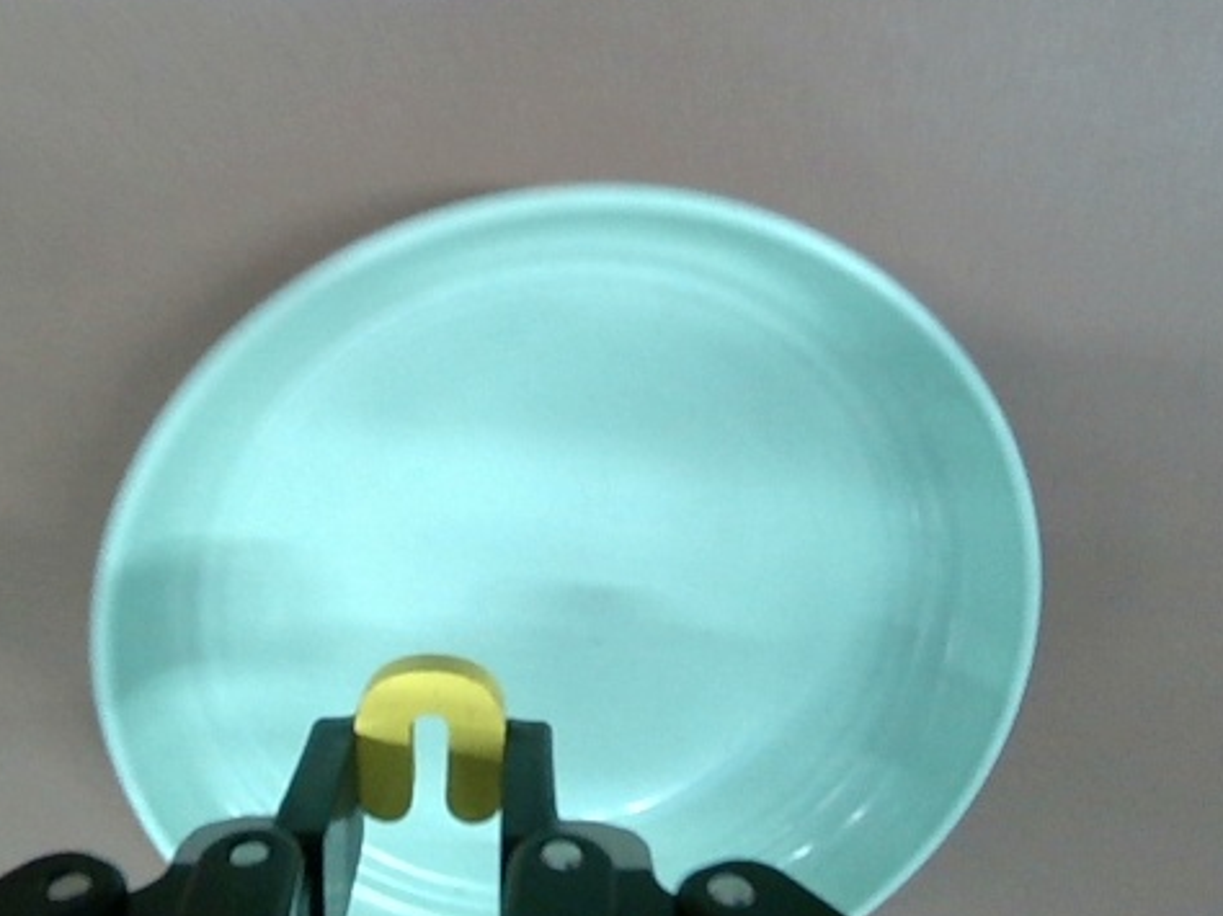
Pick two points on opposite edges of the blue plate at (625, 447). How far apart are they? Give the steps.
Real span ≈ 18.7 cm
Opposite edges: (123, 494), (1037, 576)
Span in the image = √((1037 − 123)² + (576 − 494)²) = 918 px
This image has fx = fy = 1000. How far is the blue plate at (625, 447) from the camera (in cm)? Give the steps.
Distance from the camera = focal length × real span / span in the image = 1000 × 18.7 / 918 = 20.4 cm
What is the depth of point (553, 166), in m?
0.202
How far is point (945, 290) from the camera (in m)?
0.216
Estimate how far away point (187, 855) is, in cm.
12.3
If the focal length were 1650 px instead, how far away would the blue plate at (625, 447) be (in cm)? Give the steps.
Distance from the camera = focal length × real span / span in the image = 1650 × 18.7 / 918 = 33.6 cm
